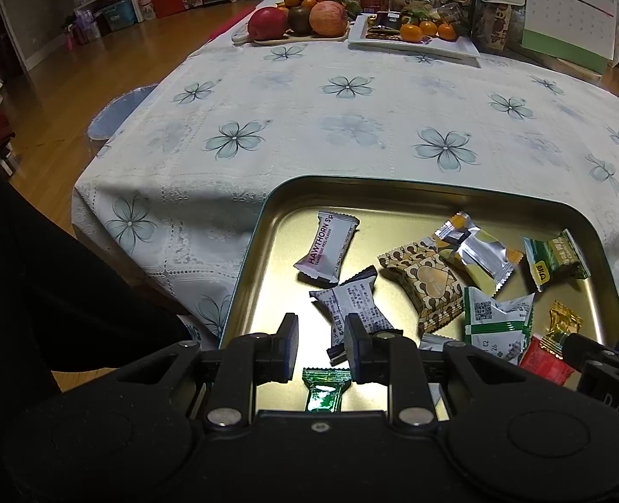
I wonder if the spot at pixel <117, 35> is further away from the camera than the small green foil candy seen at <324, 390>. Yes
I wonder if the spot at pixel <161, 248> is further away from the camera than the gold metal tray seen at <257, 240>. Yes
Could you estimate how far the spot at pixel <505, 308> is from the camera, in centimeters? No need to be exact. 20 cm
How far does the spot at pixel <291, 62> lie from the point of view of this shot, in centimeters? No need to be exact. 50 cm
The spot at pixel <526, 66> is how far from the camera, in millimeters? 478 mm
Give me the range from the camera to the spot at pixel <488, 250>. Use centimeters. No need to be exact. 24 cm
